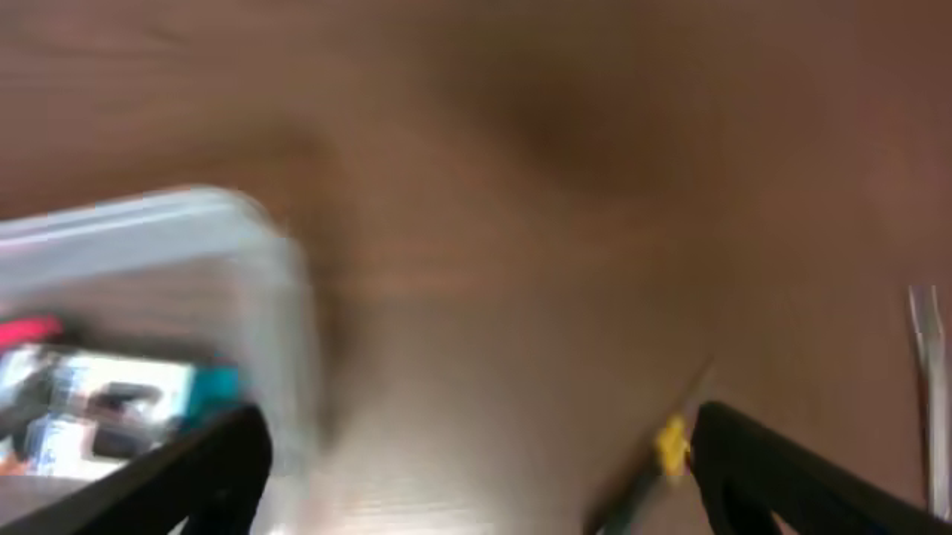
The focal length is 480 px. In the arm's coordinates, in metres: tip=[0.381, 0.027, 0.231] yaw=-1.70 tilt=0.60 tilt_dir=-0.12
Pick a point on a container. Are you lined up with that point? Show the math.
Container: at (170, 265)
Spot straight below the gripper: (475, 374)
Error right in the image: about -0.217 m
Error up in the image: about 0.075 m
Image right, in the arm's axes = (cos(yaw), sin(yaw)) = (cos(-1.70), sin(-1.70)) = (-0.129, -0.992)
Image up, in the arm's axes = (-sin(yaw), cos(yaw)) = (0.992, -0.129)
Move = error right * image right + error up * image up = -0.217 * (-0.129, -0.992) + 0.075 * (0.992, -0.129) = (0.102, 0.206) m
Goal = tip + move = (0.381, 0.027) + (0.102, 0.206) = (0.483, 0.233) m
Length of the move = sqrt(0.102^2 + 0.206^2) = 0.230 m
Lined up (within 0.02 m)? 0.230 >= 0.02, so no
